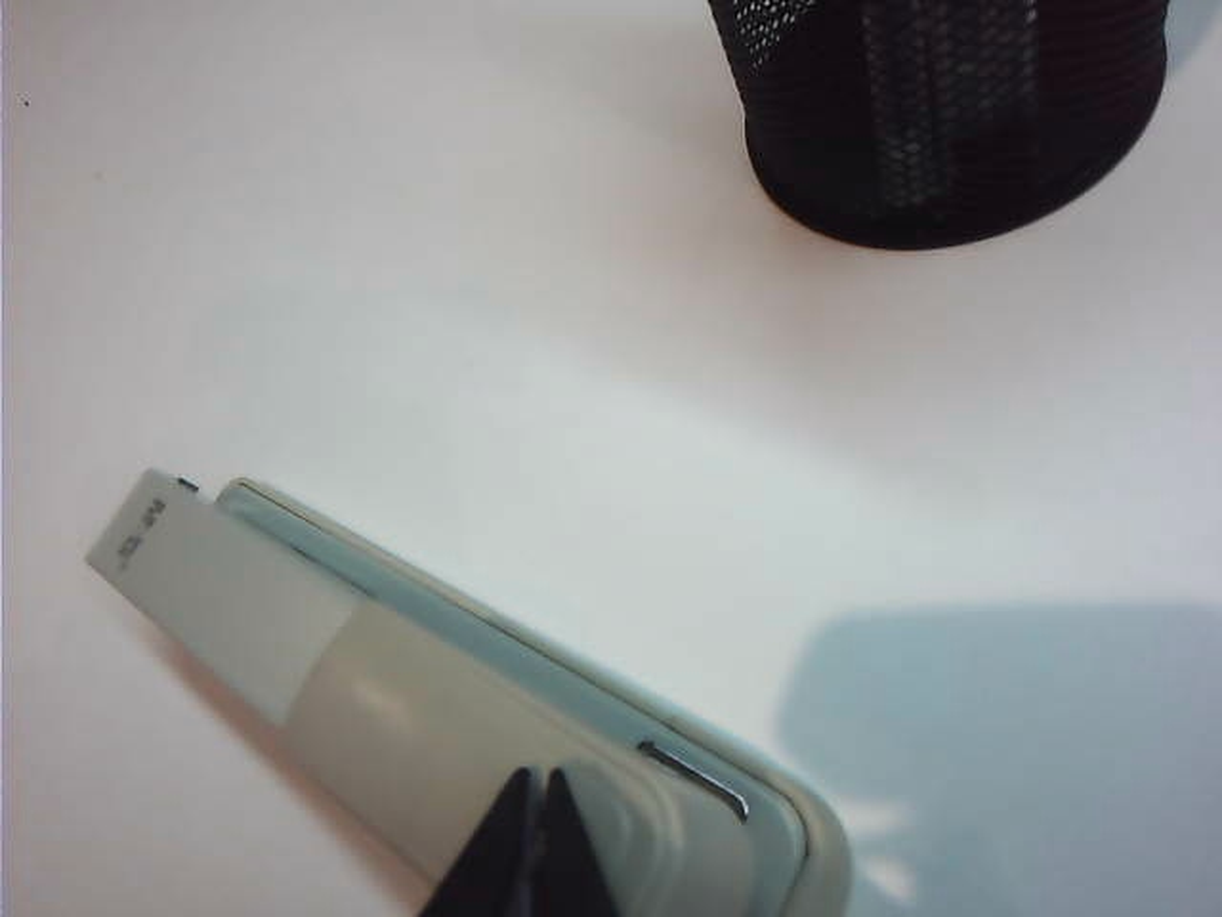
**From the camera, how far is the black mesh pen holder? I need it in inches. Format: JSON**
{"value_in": 6.1}

